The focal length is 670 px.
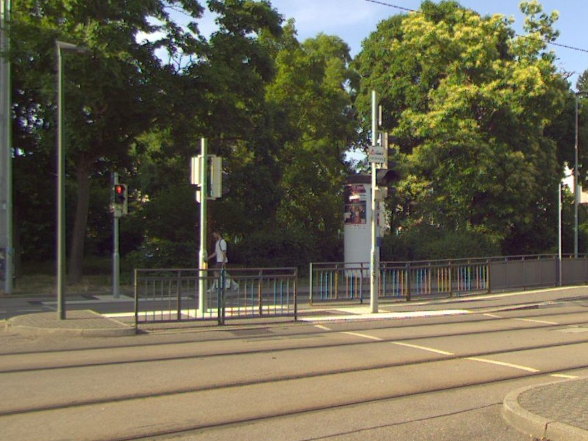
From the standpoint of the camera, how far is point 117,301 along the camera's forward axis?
626 inches

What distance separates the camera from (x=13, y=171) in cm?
2431

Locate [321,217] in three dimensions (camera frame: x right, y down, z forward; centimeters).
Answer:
(152, -15, 3548)

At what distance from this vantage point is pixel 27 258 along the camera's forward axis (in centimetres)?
3114

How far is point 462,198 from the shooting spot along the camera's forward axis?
32.4 m

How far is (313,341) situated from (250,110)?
44.2ft

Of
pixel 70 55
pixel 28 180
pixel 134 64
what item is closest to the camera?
pixel 70 55

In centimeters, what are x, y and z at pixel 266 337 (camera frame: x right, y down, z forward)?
(-38, 166, 999)

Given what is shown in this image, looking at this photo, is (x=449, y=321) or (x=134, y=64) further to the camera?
(x=134, y=64)

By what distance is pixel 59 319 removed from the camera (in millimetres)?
10905

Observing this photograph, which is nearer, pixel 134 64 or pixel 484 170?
pixel 134 64

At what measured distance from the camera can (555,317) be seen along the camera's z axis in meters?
12.2

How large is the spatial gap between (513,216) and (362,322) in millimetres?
20388

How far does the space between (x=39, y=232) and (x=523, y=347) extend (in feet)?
91.2

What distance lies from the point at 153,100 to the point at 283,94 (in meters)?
13.6

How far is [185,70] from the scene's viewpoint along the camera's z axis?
20.3m

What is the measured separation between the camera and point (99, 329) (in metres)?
10.7

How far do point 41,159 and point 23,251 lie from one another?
284 inches

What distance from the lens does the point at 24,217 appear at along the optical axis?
3153 cm

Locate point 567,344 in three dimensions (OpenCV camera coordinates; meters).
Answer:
(3.81, 1.65, 8.86)

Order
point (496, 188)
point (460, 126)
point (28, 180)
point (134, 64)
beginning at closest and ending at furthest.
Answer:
1. point (134, 64)
2. point (28, 180)
3. point (460, 126)
4. point (496, 188)

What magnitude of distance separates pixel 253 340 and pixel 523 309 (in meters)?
6.95

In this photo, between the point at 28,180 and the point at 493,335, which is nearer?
the point at 493,335
